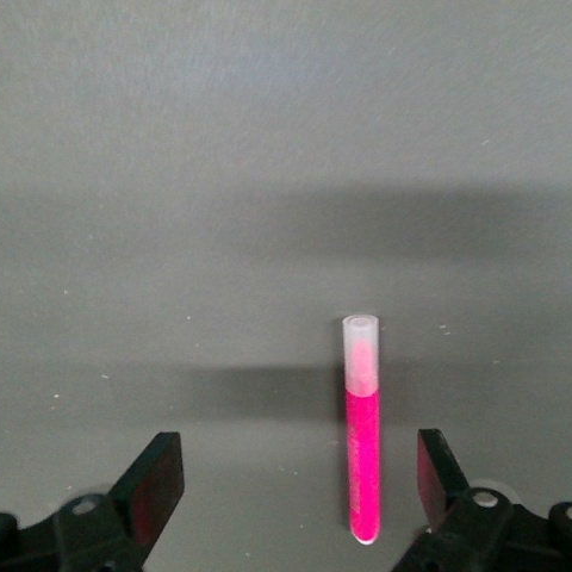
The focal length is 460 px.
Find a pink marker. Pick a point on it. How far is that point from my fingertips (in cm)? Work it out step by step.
Where the fingertips would meet: at (301, 465), depth ≈ 16.4 cm
Pink marker: at (359, 328), depth ≈ 21.4 cm
Ahead = object depth - fingertip depth = 21.4 - 16.4 = 5.0 cm
Right of the fingertips ≈ 2.4 cm
Down from the fingertips ≈ -4.5 cm
Distance = √(ahead² + right² + down²) = √(5.0² + 2.4² + (-4.5)²) = 7.1 cm
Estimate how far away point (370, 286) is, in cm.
21.0
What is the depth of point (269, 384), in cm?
22.8
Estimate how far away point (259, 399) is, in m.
0.231
